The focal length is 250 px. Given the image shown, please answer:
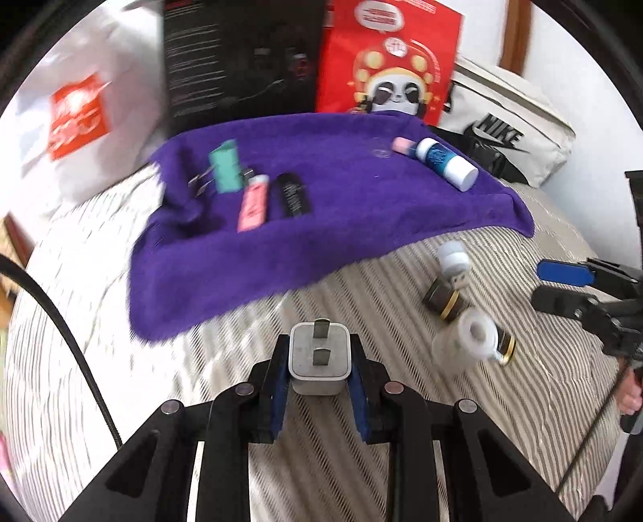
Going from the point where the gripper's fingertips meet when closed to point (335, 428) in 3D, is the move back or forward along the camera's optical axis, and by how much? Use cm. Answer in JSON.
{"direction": "back", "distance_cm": 2.5}

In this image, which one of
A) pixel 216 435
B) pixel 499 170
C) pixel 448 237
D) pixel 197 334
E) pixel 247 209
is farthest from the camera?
pixel 499 170

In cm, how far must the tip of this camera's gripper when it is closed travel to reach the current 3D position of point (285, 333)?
1.9

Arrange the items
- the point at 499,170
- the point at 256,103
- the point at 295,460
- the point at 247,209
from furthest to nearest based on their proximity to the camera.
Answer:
the point at 499,170 > the point at 256,103 > the point at 247,209 > the point at 295,460

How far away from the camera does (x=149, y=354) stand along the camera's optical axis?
0.117 metres

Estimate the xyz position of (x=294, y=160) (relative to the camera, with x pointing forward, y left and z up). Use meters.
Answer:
(0.242, 0.025, 0.127)

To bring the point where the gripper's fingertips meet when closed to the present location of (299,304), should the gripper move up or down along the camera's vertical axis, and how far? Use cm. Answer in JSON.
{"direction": "up", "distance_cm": 1.9}

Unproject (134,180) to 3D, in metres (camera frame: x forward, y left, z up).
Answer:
(0.227, 0.228, 0.122)

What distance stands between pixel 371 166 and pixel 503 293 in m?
0.186

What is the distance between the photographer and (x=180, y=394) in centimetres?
10.7

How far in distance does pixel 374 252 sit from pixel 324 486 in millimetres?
147

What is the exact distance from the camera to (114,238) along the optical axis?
6.70 inches

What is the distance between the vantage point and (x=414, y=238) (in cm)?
18.1

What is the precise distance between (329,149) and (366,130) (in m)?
0.079

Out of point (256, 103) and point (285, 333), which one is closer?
point (285, 333)

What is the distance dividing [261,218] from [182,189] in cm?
6.8

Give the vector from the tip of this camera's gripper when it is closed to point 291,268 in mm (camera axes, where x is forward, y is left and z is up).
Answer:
(14, 15, 41)

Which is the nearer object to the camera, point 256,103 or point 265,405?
point 265,405

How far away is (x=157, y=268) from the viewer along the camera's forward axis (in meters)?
0.115

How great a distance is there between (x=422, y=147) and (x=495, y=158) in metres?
0.173

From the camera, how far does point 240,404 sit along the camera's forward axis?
6.9cm

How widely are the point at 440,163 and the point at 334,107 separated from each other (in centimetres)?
16.8

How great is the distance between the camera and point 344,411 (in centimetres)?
11.1

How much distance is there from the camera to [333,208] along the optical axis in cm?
19.6

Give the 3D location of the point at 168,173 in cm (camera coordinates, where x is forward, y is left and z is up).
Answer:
(16.7, 12.6, 8.9)

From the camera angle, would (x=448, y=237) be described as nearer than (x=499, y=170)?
Yes

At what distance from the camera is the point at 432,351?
0.436 ft
